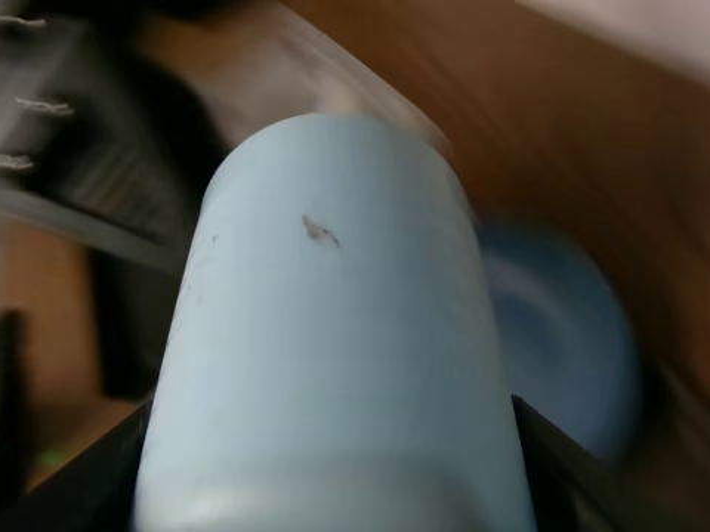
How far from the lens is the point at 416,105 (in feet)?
1.754

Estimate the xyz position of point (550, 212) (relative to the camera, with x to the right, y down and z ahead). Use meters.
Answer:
(0.159, -0.044, 0.404)

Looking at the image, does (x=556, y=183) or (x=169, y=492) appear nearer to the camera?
(x=169, y=492)

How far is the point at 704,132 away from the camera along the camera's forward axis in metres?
0.393

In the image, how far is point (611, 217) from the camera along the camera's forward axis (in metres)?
0.381

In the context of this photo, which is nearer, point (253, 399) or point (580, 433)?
point (253, 399)

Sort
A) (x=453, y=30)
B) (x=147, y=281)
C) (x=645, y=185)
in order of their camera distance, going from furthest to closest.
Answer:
(x=453, y=30) → (x=147, y=281) → (x=645, y=185)

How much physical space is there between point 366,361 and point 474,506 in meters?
0.023

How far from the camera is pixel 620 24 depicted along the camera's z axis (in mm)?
459

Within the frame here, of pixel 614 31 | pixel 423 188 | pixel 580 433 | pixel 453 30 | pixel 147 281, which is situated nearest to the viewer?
pixel 423 188

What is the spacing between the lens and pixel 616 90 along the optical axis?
44.6 centimetres

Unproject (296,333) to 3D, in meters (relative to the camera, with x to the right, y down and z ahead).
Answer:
(-0.009, 0.010, 0.069)

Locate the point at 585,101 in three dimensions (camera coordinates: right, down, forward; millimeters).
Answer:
(210, -152, 454)

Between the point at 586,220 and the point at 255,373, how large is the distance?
0.379m

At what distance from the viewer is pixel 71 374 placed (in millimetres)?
503

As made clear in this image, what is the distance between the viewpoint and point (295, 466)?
0.190 feet

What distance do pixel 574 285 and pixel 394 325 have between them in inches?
10.82

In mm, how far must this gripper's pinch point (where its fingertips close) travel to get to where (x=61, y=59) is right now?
126

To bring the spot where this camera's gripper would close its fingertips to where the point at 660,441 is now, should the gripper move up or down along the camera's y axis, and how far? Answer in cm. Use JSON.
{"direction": "down", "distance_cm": 6.8}

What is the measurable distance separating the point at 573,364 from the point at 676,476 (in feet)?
0.256

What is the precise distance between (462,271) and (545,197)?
1.172ft

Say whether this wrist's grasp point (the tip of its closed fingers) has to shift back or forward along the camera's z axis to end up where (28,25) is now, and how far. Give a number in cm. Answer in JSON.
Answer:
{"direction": "forward", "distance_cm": 3.3}

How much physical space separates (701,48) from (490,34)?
21.7cm

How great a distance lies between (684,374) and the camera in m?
0.308

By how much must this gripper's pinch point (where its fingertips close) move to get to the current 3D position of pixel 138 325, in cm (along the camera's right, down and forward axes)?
(-22.6, 3.0, 40.5)

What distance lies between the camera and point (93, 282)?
54.7 cm

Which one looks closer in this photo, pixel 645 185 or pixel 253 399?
pixel 253 399
